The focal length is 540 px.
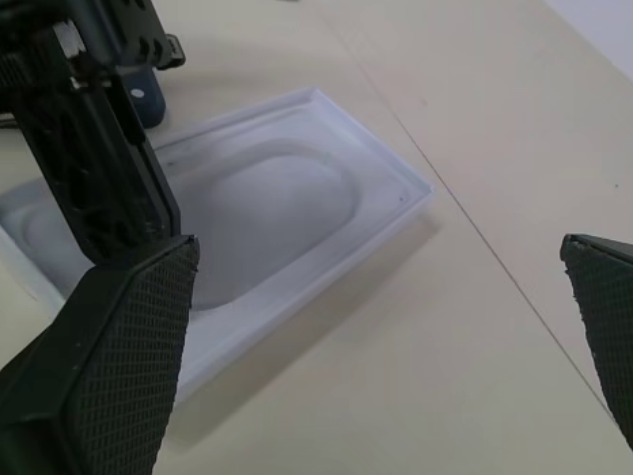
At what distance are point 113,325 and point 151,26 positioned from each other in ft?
0.39

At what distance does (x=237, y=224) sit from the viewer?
21.3 centimetres

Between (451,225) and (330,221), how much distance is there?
2.57 inches

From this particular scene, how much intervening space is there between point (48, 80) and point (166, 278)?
3.42 inches

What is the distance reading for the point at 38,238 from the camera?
6.83 inches

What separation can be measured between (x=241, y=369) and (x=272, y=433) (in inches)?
0.89

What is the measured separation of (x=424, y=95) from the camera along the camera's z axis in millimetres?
340

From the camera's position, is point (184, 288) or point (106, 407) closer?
point (106, 407)

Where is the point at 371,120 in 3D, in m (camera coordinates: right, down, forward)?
(0.031, -0.066, 0.297)

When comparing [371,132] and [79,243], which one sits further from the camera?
[371,132]

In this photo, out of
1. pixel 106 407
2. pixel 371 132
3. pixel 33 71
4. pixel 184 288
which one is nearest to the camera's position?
pixel 106 407

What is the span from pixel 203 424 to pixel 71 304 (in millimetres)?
103

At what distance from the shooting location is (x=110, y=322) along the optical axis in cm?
6.7

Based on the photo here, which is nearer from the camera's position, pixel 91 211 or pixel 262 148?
pixel 91 211

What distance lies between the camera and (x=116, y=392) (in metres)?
0.07

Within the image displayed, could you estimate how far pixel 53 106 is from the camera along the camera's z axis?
0.15 m

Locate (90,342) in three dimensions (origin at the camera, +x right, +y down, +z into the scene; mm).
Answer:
(-27, 12, 64)

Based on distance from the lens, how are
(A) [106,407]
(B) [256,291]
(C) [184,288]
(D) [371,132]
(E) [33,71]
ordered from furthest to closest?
1. (D) [371,132]
2. (B) [256,291]
3. (E) [33,71]
4. (C) [184,288]
5. (A) [106,407]

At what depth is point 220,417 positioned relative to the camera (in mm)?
165

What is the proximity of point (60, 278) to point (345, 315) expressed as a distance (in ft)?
0.32

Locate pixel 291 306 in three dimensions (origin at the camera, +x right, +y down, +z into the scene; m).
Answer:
(-0.009, 0.025, 0.198)

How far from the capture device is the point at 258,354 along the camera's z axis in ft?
0.60

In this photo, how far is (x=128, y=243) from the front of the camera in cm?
16.5
